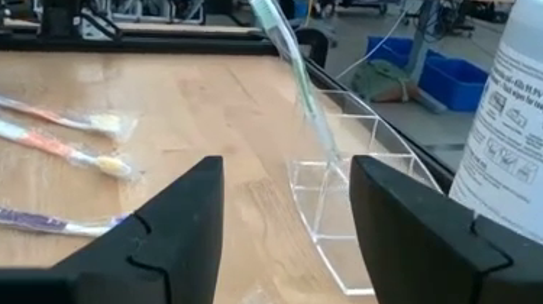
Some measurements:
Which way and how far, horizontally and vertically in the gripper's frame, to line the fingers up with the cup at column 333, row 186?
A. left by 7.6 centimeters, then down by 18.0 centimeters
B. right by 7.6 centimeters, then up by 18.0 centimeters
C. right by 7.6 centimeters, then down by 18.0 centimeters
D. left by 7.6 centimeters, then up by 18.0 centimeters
C. right by 7.6 centimeters, then down by 18.0 centimeters
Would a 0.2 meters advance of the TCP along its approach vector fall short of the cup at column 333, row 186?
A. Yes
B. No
A. Yes
